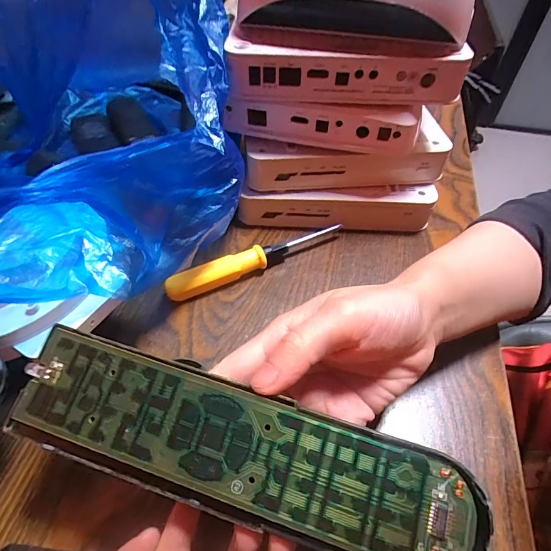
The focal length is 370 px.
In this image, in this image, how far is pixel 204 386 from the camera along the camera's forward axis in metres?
0.156

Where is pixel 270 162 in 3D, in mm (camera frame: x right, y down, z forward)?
(-4, -93, 300)

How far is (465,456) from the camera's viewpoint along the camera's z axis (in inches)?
8.67

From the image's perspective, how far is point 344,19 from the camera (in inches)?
9.59

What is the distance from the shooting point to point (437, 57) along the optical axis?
0.238 meters

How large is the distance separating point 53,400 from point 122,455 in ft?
0.130

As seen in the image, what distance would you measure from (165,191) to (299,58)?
13.0 centimetres

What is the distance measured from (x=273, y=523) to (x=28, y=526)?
0.494 feet

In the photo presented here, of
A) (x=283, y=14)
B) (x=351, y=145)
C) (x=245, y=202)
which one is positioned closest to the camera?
(x=283, y=14)

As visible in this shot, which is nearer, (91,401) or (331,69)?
(91,401)

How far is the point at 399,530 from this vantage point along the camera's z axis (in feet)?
0.442

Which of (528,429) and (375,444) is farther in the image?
(528,429)

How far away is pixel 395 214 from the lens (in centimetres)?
32.5

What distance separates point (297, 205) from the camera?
1.060 ft

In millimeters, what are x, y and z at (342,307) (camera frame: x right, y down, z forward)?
(30, 14, 165)

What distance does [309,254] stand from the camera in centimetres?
32.3

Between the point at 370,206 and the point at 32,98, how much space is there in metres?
0.405

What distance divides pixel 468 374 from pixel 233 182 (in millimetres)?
210

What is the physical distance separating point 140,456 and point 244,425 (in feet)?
0.144

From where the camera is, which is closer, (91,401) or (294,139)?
(91,401)

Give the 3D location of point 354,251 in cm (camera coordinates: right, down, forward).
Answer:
(7.0, -2.1, 32.2)

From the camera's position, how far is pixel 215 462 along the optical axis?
0.146 m

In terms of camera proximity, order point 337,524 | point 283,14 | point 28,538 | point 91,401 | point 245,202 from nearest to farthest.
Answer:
1. point 337,524
2. point 91,401
3. point 28,538
4. point 283,14
5. point 245,202
